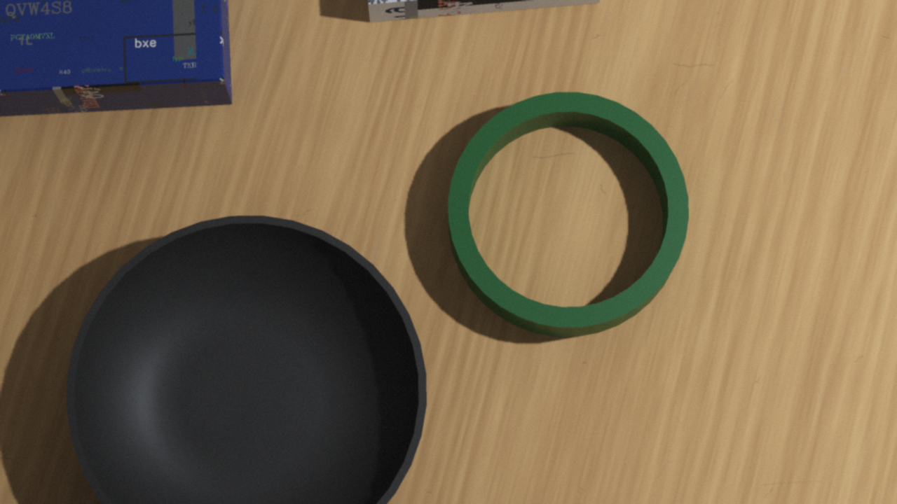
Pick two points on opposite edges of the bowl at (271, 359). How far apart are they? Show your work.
Real size ≈ 13.2 cm
Edge pixels: (70, 359), (423, 359)
Size in pixels = 423 - 70 = 353 px
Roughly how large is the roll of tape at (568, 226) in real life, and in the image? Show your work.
Real size ≈ 9.4 cm
Edge pixels: (568, 92), (568, 336)
Size in pixels = 336 - 92 = 244 px
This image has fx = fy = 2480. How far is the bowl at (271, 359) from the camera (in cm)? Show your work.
Distance from the camera = focal length × real size / size in pixels = 2480 × 13.2 / 353 = 92.7 cm
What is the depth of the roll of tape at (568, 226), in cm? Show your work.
Distance from the camera = focal length × real size / size in pixels = 2480 × 9.4 / 244 = 95.5 cm
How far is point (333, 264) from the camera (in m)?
0.941
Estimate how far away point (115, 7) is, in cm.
94.2
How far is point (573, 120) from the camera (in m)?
0.964
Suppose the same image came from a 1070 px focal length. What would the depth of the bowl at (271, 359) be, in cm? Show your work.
Distance from the camera = focal length × real size / size in pixels = 1070 × 13.2 / 353 = 40.0 cm
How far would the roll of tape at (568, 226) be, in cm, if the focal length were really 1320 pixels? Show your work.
Distance from the camera = focal length × real size / size in pixels = 1320 × 9.4 / 244 = 50.9 cm
